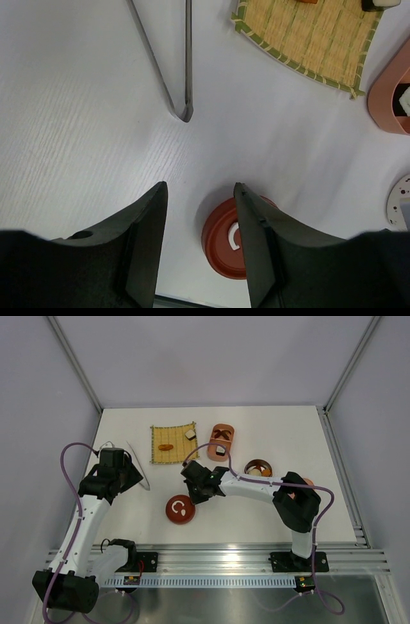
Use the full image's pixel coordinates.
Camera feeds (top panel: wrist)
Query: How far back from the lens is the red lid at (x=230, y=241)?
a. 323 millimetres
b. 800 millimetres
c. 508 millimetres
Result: a.
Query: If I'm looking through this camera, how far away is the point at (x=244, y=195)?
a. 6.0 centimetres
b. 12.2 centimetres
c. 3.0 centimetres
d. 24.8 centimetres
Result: b.
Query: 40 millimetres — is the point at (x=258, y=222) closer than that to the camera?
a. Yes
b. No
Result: b.
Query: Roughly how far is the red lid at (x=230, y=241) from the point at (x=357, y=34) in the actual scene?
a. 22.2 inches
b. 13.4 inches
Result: b.
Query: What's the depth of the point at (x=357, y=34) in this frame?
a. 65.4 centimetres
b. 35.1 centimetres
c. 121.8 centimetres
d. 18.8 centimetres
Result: b.
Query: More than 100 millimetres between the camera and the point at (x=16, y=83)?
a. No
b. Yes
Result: b.
